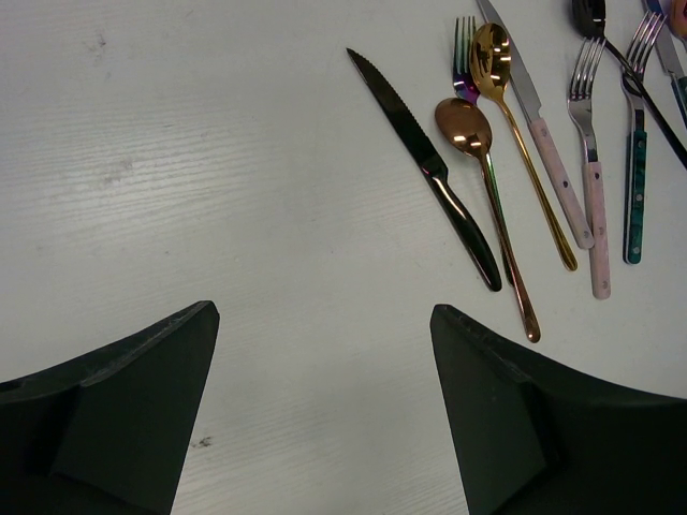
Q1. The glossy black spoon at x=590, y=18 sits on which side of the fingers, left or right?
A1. right

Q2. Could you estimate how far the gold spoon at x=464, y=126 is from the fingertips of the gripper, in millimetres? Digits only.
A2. 229

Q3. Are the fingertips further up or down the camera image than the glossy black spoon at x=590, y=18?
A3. down

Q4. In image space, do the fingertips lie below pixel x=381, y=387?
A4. no

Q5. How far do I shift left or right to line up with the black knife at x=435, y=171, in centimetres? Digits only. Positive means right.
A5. +7.7

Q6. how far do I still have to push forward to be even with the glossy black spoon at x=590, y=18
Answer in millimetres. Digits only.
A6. 299

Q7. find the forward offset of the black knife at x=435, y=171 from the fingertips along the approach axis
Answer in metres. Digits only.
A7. 0.175

